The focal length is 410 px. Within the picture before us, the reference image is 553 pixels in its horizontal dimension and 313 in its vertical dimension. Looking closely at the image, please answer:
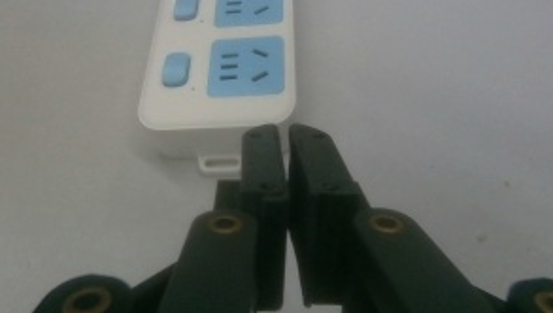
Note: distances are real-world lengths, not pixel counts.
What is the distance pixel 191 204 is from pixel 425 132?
0.115 metres

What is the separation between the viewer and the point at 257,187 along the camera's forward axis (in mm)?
76

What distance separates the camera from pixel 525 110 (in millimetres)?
200

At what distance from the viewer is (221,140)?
0.588 feet

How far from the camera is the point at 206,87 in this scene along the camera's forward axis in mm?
181

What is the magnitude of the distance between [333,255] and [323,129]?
13.0 cm

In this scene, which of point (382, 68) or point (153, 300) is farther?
point (382, 68)

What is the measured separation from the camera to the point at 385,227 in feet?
0.237

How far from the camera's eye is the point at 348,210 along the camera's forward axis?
75 millimetres

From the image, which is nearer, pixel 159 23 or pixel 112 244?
pixel 112 244

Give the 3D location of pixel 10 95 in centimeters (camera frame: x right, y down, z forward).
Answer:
(-15.6, -3.6, 22.7)

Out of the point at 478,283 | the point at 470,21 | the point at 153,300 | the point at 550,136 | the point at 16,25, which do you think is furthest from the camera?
the point at 16,25

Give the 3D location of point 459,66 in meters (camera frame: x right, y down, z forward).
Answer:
(0.093, -0.046, 0.215)

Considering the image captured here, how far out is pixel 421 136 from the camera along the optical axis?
198 millimetres

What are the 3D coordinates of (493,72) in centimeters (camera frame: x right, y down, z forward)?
(10.9, -4.3, 21.2)

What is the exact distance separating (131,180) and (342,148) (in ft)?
0.338

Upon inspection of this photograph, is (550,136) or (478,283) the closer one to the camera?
(478,283)

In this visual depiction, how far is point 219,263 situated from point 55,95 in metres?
0.208

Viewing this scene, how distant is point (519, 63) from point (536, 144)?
0.154 ft

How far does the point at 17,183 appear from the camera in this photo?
7.85 inches

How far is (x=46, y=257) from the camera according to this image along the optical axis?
0.593ft

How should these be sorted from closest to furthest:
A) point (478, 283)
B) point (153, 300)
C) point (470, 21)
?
point (153, 300)
point (478, 283)
point (470, 21)

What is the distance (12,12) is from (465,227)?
0.982ft
